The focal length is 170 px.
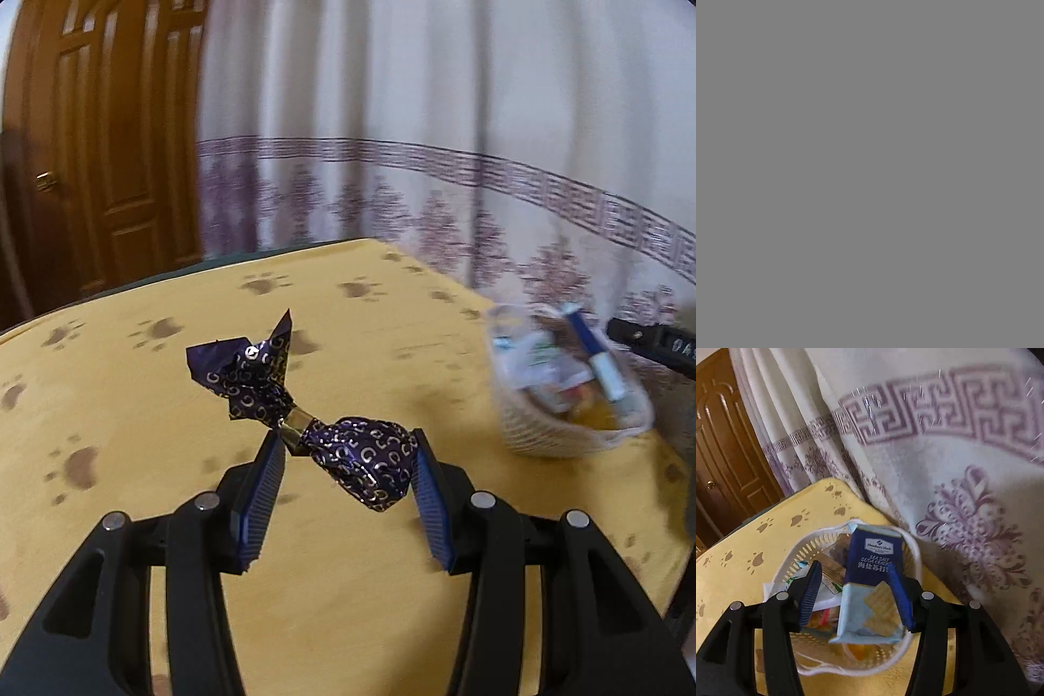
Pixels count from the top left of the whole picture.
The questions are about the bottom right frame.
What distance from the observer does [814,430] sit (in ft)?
0.925

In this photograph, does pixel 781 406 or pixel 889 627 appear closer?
pixel 889 627

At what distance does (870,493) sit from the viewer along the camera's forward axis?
1.098ft

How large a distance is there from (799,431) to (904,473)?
20.42 inches

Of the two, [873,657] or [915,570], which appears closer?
[873,657]

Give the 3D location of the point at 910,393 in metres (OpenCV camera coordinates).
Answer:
(0.034, -0.097, 0.094)

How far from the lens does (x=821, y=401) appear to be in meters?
0.252

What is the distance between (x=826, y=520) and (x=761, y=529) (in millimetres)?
227

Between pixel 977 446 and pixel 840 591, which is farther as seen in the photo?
pixel 840 591

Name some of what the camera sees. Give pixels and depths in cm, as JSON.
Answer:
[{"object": "blue cracker pack", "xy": [871, 584], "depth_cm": 13.5}, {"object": "patterned curtain", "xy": [962, 482], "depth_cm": 11.5}, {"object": "basket", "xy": [911, 546], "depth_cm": 16.7}]

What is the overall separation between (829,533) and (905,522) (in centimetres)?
10.5

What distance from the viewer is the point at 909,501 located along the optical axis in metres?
0.157

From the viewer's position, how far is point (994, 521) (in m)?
0.100

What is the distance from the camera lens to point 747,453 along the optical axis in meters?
0.897

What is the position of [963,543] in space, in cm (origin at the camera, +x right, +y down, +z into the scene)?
(10.1, 2.2, 15.7)

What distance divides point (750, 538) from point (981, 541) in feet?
1.716

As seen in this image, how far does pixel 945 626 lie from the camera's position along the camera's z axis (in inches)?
2.19

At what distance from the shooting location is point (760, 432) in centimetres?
66.9
